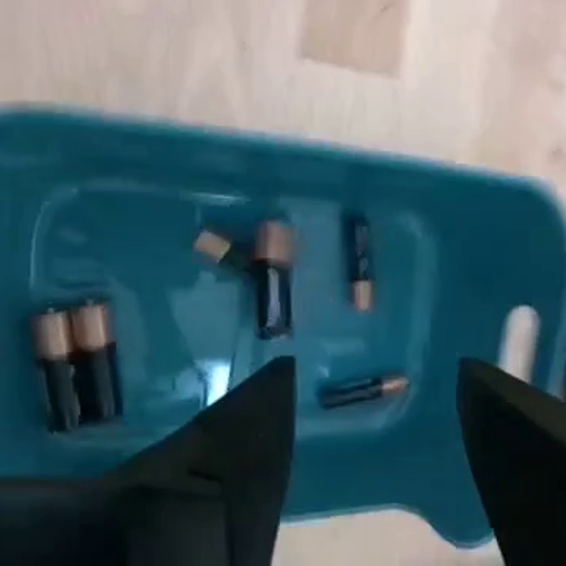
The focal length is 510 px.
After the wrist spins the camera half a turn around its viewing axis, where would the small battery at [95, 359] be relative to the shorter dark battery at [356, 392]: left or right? right
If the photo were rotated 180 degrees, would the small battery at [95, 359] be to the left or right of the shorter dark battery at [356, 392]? right
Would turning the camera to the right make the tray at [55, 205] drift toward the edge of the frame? yes
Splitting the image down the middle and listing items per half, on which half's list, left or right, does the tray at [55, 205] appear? left
